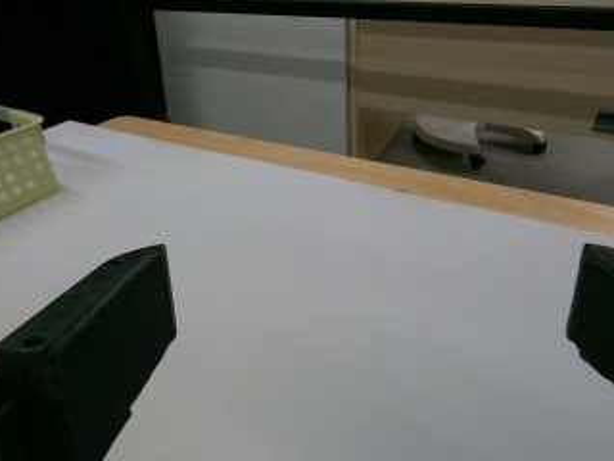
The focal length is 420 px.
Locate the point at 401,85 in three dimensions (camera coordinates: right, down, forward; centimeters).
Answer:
(32.8, -49.8, 141.3)

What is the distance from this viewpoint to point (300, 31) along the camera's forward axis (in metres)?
1.451

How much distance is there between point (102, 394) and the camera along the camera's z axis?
0.069 meters

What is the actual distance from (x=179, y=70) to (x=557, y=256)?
5.783 feet

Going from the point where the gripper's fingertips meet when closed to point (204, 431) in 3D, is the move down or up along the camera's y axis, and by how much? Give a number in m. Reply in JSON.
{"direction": "down", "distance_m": 0.108}

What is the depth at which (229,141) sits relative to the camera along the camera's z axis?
0.637 m

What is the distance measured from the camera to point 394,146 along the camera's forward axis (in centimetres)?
192.7

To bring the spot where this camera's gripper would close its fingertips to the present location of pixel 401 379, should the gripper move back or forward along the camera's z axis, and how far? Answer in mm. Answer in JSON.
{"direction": "forward", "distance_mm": 146}

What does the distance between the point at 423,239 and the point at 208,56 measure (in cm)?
155.7

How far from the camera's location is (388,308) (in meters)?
0.308

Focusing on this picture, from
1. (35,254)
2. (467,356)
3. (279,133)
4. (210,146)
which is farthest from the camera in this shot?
(279,133)

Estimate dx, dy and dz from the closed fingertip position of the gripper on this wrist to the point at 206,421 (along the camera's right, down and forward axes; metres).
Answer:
(-0.074, 0.105, 0.135)

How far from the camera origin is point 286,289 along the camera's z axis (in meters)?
0.334

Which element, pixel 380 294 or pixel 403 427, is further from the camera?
pixel 380 294

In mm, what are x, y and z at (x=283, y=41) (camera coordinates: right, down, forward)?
(-84, -679, 1500)

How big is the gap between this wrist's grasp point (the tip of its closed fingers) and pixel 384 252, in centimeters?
25.7

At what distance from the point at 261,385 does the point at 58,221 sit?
1.006ft

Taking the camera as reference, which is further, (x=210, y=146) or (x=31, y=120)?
(x=210, y=146)

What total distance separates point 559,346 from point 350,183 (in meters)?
0.266

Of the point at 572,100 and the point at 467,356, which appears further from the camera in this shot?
the point at 572,100

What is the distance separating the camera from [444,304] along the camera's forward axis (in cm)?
30.6

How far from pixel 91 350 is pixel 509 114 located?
57.33 inches

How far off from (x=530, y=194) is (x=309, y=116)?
4.076ft

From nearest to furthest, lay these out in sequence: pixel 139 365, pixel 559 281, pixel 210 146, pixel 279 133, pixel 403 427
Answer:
pixel 139 365 → pixel 403 427 → pixel 559 281 → pixel 210 146 → pixel 279 133

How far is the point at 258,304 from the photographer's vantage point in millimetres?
323

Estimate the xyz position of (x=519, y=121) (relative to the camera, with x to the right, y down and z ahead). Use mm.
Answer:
(678, -347, 1289)

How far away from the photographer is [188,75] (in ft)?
5.809
